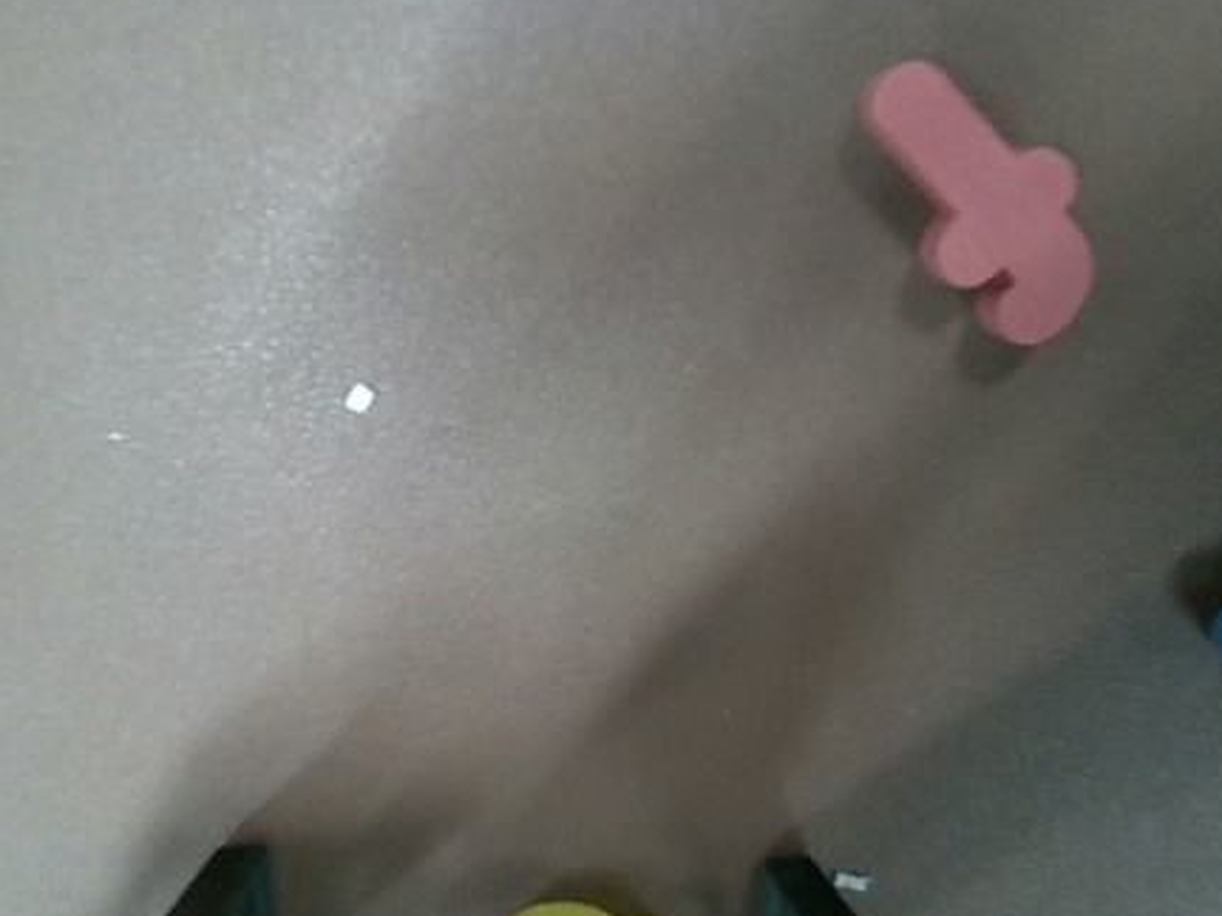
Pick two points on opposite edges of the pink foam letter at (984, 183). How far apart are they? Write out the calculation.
Physical size ~ 3.2 cm
Edges: (936, 67), (1049, 339)
Size in the image = sqrt((1049 - 936)**2 + (339 - 67)**2) = 295 px
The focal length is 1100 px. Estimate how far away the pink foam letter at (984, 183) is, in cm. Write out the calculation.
Depth = focal length * physical size / size in the image = 1100 * 3.2 / 295 = 11.9 cm
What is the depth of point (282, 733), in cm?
14.3
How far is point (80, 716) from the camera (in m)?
0.144
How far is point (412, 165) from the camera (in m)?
0.126
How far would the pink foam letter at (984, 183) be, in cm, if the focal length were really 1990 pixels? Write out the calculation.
Depth = focal length * physical size / size in the image = 1990 * 3.2 / 295 = 21.6 cm
